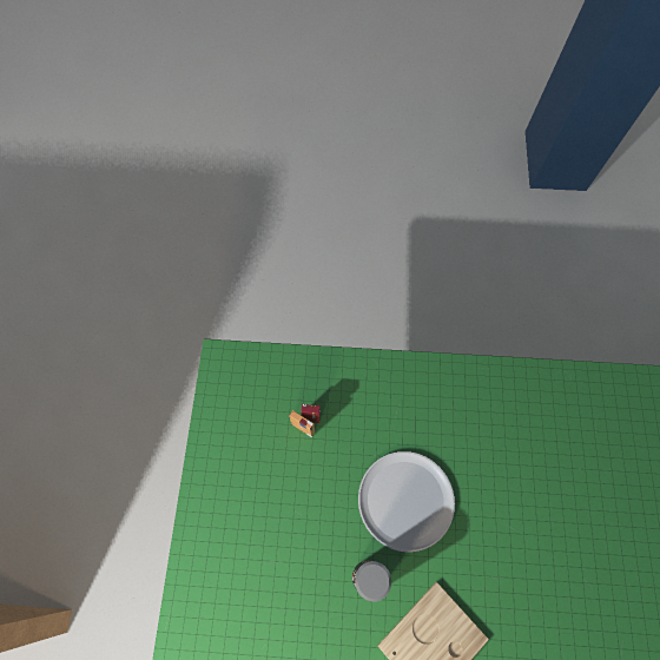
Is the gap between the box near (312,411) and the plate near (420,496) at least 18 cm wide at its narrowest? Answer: no
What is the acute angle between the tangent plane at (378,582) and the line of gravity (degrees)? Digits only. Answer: 90
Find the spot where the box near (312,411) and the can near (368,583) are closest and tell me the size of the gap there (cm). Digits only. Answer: 24
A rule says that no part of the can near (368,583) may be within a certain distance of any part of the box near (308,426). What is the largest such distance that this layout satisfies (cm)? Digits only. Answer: 23
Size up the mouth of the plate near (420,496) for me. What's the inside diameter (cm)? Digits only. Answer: 16
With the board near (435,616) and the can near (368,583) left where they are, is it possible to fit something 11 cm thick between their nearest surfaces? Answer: no
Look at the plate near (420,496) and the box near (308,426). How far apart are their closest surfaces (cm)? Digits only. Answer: 12
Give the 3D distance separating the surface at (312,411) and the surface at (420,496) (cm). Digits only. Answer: 24
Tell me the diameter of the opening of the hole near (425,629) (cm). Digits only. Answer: 4
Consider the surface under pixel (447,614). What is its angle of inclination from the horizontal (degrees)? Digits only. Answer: 0
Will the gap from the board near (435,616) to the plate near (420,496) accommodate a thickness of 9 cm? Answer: no
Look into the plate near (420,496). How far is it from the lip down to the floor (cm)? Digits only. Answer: 1
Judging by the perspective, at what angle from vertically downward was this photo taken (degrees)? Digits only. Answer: 22
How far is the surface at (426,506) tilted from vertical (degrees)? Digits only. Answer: 90
